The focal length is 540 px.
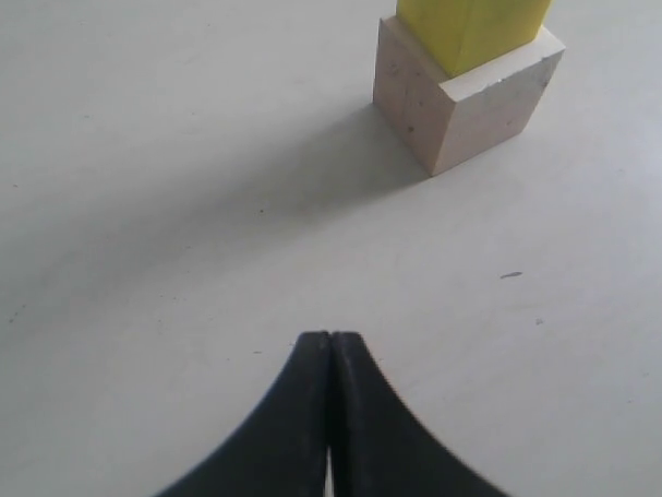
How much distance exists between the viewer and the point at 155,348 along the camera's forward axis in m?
0.320

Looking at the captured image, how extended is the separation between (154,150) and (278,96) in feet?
0.323

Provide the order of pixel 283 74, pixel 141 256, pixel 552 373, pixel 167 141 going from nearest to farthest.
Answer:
pixel 552 373 → pixel 141 256 → pixel 167 141 → pixel 283 74

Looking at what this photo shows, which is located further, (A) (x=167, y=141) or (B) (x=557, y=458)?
(A) (x=167, y=141)

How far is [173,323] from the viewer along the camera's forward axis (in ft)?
1.069

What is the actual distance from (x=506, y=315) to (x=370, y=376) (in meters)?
0.251

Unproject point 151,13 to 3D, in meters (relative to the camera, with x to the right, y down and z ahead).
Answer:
(-0.147, -0.192, 0.436)

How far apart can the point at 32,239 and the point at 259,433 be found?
0.330m

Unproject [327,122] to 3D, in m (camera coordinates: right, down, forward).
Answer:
(-0.002, -0.091, 0.388)

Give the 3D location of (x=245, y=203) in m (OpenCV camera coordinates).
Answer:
(-0.057, -0.030, 0.360)

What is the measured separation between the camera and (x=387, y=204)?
0.359 metres

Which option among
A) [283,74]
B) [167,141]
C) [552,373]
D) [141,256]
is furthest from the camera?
[283,74]

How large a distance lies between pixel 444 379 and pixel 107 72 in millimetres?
331

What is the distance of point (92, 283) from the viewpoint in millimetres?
337

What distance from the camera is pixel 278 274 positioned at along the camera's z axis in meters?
0.339

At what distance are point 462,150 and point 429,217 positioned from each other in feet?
0.166

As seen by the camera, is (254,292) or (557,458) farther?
(254,292)

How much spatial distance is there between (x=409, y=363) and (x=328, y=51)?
247 millimetres

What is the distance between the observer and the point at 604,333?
0.321 metres

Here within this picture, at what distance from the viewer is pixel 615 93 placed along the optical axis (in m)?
0.397

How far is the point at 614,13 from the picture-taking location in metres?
0.431

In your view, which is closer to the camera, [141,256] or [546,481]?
[546,481]

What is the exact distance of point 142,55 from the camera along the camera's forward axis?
1.368 feet
